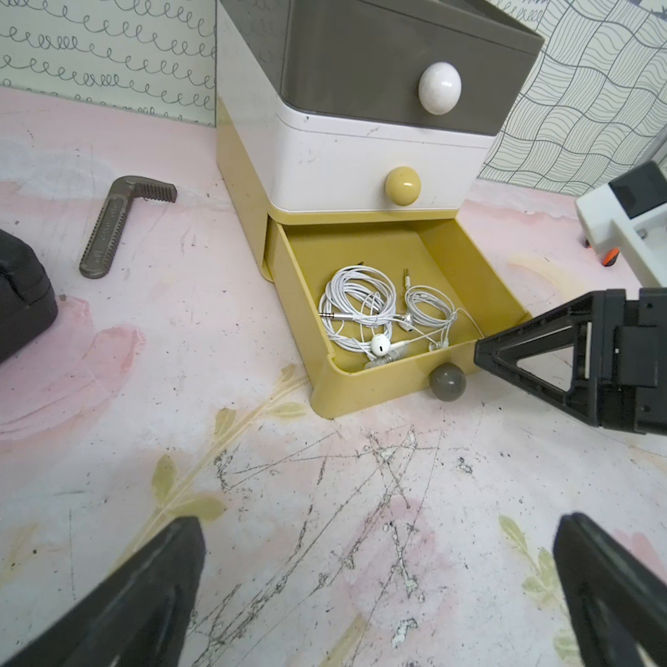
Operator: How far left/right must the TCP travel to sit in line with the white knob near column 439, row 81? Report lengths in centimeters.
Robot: 4.0 cm to the right
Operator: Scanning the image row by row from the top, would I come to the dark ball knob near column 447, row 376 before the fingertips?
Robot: yes
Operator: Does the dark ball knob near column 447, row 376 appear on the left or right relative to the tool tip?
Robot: right
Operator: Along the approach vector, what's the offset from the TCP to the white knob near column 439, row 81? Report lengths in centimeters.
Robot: roughly 22.3 cm
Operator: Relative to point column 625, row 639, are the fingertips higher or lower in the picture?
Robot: higher
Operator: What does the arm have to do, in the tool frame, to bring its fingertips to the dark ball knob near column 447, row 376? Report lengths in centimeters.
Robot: 5.2 cm to the right / 7.4 cm down / 17.7 cm forward
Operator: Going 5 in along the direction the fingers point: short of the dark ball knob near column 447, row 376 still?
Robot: yes
